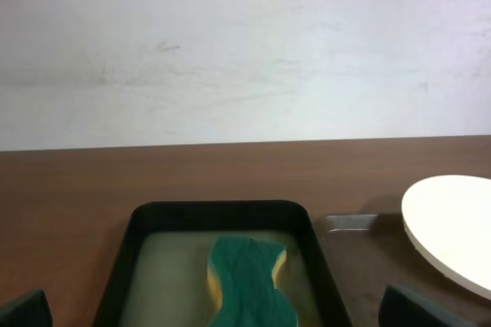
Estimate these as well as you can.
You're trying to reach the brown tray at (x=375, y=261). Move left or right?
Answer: That's right.
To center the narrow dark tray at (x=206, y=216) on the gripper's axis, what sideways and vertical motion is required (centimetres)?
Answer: It's 1 centimetre to the left and 13 centimetres down in the gripper's frame.
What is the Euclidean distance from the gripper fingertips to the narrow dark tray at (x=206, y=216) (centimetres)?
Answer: roughly 29 centimetres
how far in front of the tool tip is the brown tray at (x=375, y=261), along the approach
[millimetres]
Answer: Something like 207 millimetres.
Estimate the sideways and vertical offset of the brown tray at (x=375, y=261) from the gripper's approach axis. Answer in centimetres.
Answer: In the gripper's frame, pointing the fingers straight at the brown tray at (x=375, y=261) calls for a shift of 17 centimetres right and 15 centimetres down.
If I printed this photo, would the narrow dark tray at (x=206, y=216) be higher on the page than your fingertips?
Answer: Yes.
